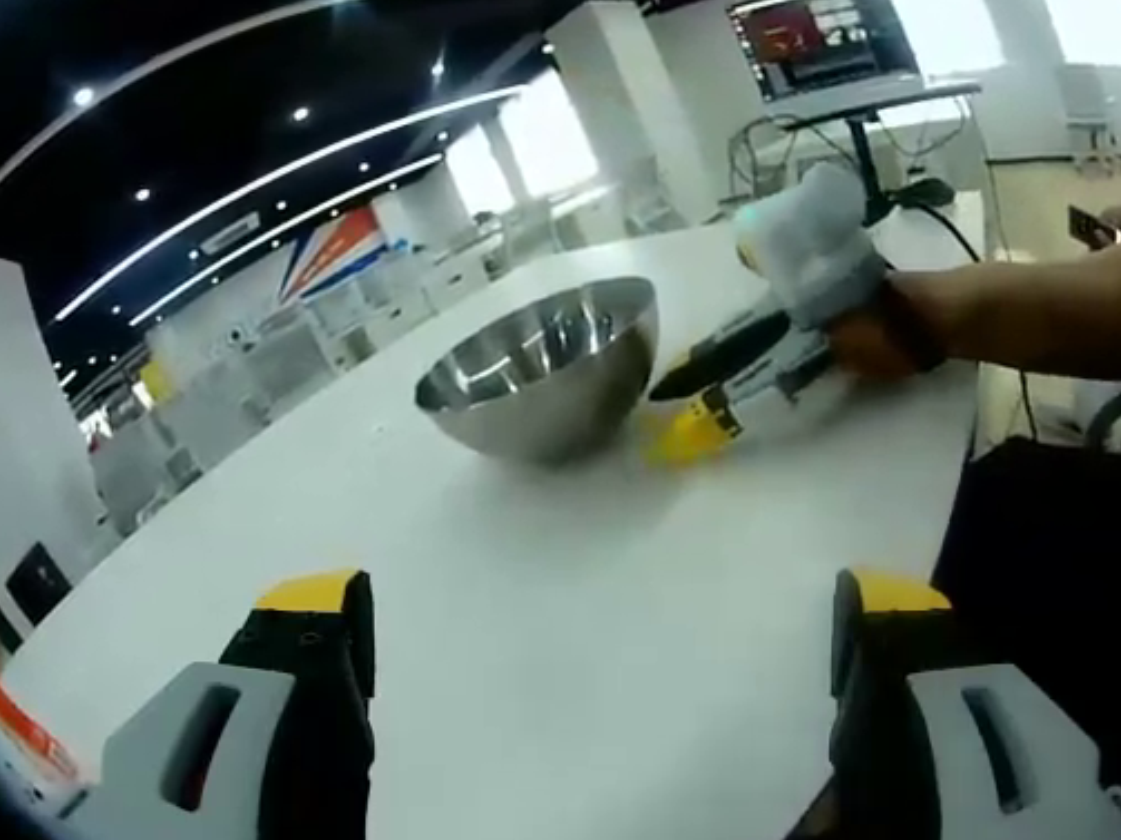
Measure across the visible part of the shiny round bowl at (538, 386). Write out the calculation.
Actual size ~ 15.4 cm
Edge pixels: (449, 433), (657, 329)
Size in the image = sqrt((657 - 449)**2 + (433 - 329)**2) = 233 px
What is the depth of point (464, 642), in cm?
21.7
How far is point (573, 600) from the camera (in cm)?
22.5
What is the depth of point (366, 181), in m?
5.400
